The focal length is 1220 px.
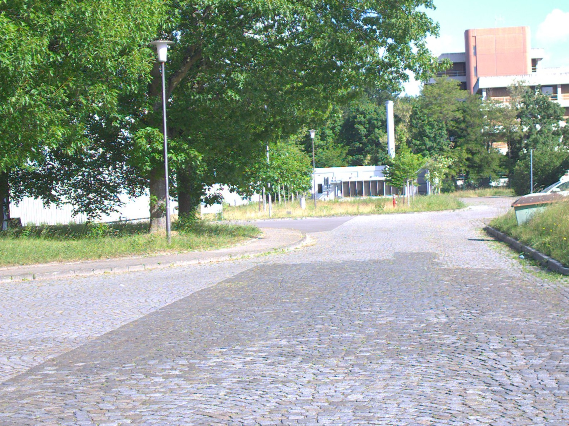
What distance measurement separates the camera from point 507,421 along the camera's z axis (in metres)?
7.75

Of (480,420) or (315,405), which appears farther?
(315,405)

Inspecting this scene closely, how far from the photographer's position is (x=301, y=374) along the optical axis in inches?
390

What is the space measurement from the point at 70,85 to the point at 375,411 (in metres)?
18.7

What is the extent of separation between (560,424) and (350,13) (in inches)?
1053

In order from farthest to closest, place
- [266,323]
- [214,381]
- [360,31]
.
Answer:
[360,31] → [266,323] → [214,381]

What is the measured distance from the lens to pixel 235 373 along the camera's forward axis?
10130 millimetres

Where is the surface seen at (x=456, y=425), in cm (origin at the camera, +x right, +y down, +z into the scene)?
(107, 131, 759)

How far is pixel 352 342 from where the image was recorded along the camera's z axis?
474 inches

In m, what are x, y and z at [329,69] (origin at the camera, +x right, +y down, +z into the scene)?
(1.37, -4.38, 37.22)

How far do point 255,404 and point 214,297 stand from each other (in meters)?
9.37

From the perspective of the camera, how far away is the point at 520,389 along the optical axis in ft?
29.6

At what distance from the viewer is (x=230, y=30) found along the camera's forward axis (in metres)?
34.4

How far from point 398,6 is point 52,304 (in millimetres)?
20007

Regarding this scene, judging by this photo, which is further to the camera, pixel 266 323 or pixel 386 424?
pixel 266 323

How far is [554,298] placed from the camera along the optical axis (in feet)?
53.9

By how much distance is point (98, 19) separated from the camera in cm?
2344

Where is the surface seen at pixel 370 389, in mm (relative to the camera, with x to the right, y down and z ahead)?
(633, 1297, 9027)

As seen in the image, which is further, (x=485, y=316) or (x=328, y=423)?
(x=485, y=316)

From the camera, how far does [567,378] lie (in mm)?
9488

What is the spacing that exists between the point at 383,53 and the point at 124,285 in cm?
1781

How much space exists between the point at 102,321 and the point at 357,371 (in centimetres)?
548

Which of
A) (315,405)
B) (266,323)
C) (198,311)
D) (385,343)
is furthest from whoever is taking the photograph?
(198,311)
